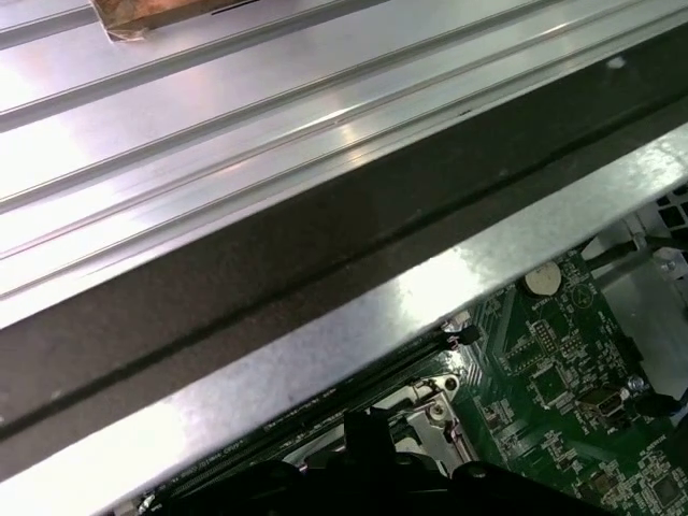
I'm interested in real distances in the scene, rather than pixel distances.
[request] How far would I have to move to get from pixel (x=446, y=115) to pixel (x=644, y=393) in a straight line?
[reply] About 18.1 cm.
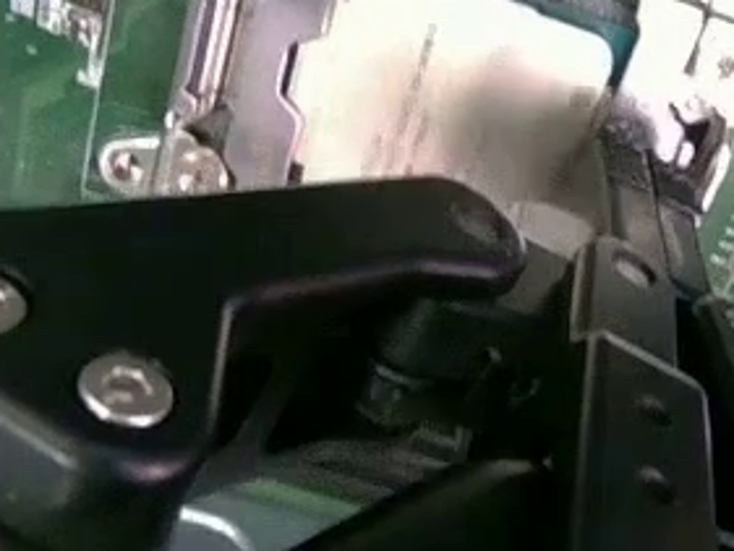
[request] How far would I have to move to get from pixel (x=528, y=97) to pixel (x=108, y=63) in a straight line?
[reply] About 6.6 cm.
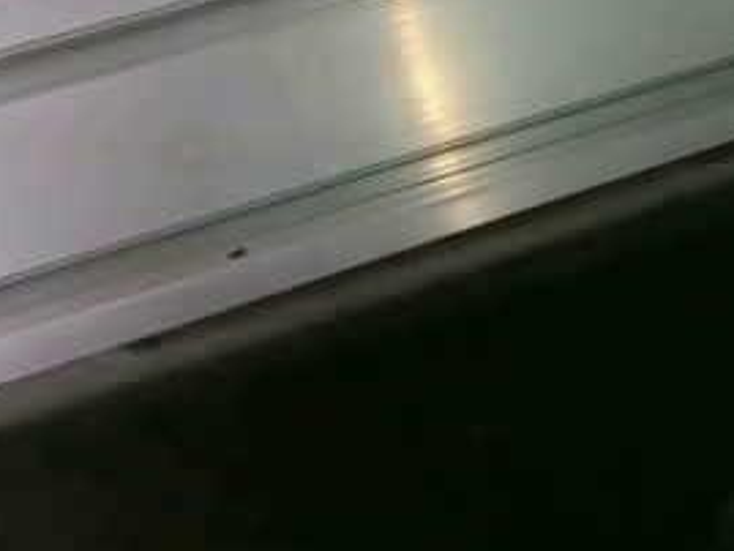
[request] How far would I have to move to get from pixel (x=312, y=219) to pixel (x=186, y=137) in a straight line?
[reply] About 2.8 cm.
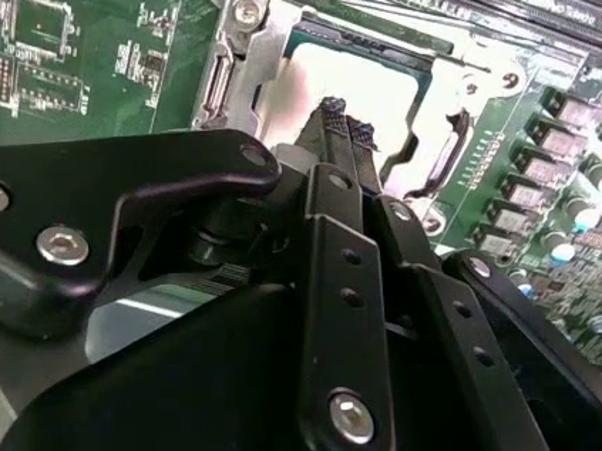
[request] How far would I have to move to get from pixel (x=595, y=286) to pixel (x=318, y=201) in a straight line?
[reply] About 15.4 cm.
